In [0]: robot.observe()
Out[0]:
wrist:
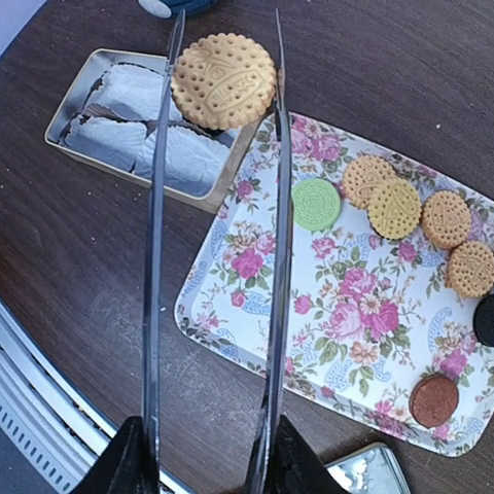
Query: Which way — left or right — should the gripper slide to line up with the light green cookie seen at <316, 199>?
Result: right
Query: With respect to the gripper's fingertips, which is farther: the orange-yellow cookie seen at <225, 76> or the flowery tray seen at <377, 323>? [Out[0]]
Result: flowery tray
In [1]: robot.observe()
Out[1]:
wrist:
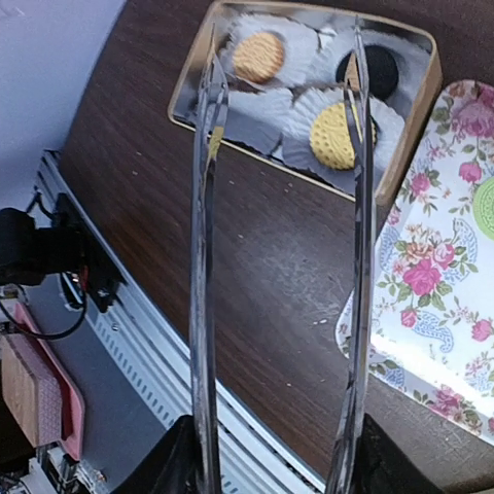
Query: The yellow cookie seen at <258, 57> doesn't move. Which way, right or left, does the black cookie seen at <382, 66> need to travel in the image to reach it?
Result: left
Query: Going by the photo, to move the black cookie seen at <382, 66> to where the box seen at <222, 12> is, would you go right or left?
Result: left
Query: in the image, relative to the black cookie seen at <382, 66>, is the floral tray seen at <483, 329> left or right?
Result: right
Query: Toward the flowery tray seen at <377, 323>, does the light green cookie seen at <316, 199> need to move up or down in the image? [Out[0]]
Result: down
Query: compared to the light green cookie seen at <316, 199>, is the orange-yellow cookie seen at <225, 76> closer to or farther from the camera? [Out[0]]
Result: closer
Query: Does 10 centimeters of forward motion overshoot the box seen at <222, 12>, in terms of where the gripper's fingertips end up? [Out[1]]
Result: no
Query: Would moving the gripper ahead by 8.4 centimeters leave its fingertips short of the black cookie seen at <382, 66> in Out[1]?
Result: yes
